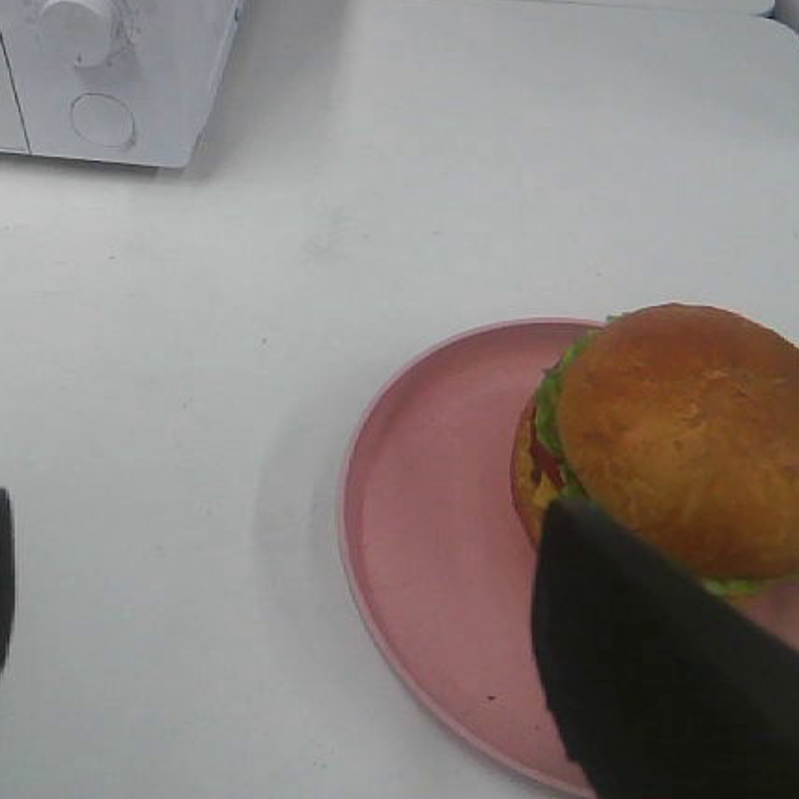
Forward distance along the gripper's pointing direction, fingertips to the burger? I'd say 17.3cm.
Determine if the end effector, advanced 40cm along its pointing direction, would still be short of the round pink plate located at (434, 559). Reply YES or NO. NO
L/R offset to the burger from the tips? Roughly 13.8cm to the right.
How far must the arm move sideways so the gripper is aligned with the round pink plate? Probably 6.6cm to the right.
